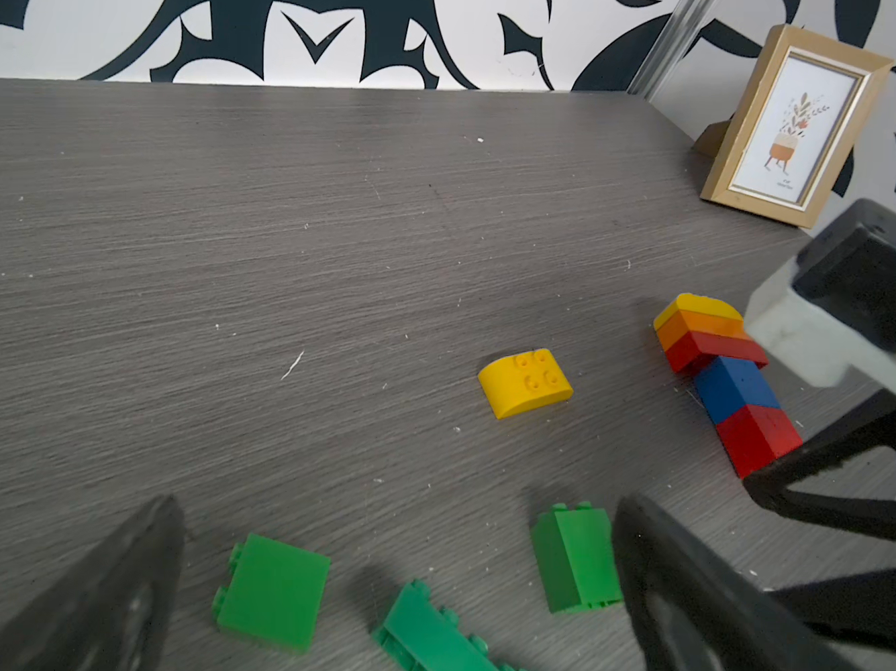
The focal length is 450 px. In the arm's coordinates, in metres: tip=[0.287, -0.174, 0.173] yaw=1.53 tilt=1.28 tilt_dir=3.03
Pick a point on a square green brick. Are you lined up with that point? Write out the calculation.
Square green brick: pixel (268, 604)
Where the gripper would land if lowered straight down: (309, 653)
Error right in the picture ≈ -0.021 m
Error up in the picture ≈ 0.010 m
Picture right, in the arm's axes = (cos(yaw), sin(yaw)) = (cos(1.53), sin(1.53)) = (0.041, 0.999)
Picture up, in the arm's axes = (-sin(yaw), cos(yaw)) = (-0.999, 0.041)
Move = error right × picture right + error up × picture up = -0.021 × (0.041, 0.999) + 0.010 × (-0.999, 0.041) = (-0.011, -0.021) m
Goal = tip + move = (0.287, -0.174) + (-0.011, -0.021) = (0.276, -0.195) m
Distance to move = √((-0.011)² + (-0.021)²) = 0.024 m
Lined up (within 0.02 m)? 0.024 ≥ 0.02, so no
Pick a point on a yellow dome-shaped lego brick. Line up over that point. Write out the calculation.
Yellow dome-shaped lego brick: pixel (523, 381)
Where the gripper would land if lowered straight down: (309, 653)
Error right in the picture ≈ 0.125 m
Error up in the picture ≈ 0.138 m
Picture right, in the arm's axes = (cos(yaw), sin(yaw)) = (cos(1.53), sin(1.53)) = (0.041, 0.999)
Picture up, in the arm's axes = (-sin(yaw), cos(yaw)) = (-0.999, 0.041)
Move = error right × picture right + error up × picture up = 0.125 × (0.041, 0.999) + 0.138 × (-0.999, 0.041) = (-0.133, 0.131) m
Goal = tip + move = (0.287, -0.174) + (-0.133, 0.131) = (0.154, -0.043) m
Distance to move = √((-0.133)² + 0.131²) = 0.187 m
Lined up before moving (within 0.02 m)? 0.187 ≥ 0.02, so no
